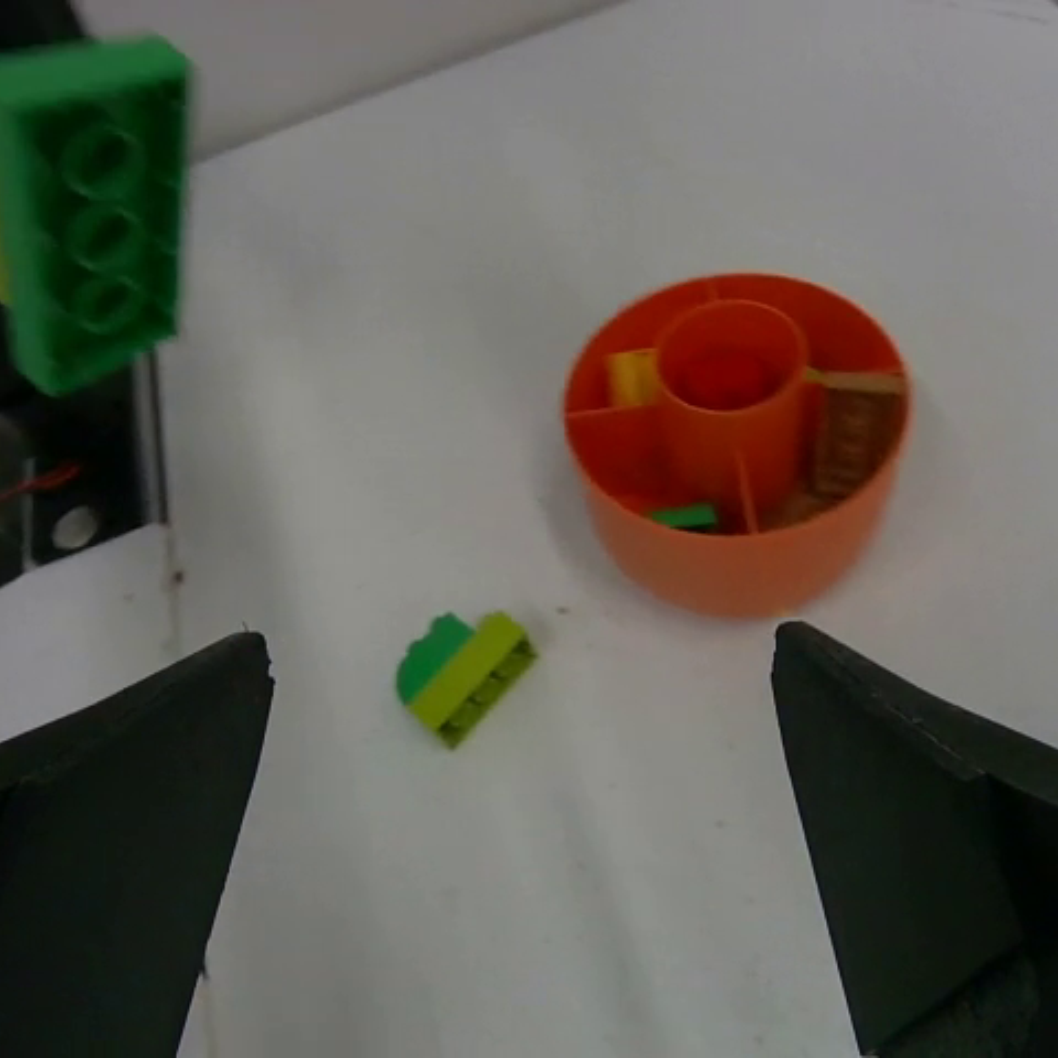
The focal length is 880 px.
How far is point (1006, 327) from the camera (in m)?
0.482
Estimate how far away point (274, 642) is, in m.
0.471
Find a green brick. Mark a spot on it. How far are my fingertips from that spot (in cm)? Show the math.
Where the fingertips would meet: at (520, 648), depth ≈ 14.9 cm
Green brick: at (89, 115), depth ≈ 12.7 cm
Forward = object depth − fingertip depth = 12.7 − 14.9 = -2.2 cm
Right of the fingertips ≈ -6.3 cm
Down from the fingertips ≈ -8.1 cm
Straight-line distance = √(forward² + right² + down²) = √((-2.2)² + (-6.3)² + (-8.1)²) = 10.5 cm
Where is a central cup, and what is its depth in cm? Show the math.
Pixel: (730, 358)
Edges: (732, 300), (732, 521)
Apparent size = 521 − 300 = 221 px
Real size ≈ 9.7 cm
Depth = focal length × real size ÷ apparent size = 880 × 9.7 ÷ 221 = 38.6 cm
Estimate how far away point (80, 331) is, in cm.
15.0
